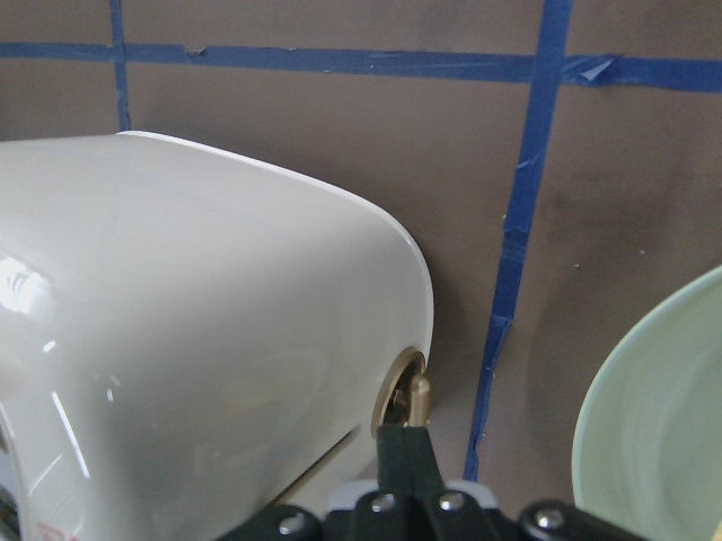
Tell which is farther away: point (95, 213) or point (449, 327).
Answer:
Point (449, 327).
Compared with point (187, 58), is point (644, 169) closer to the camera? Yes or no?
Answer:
Yes.
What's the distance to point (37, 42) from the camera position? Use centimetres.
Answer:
34.3 centimetres.
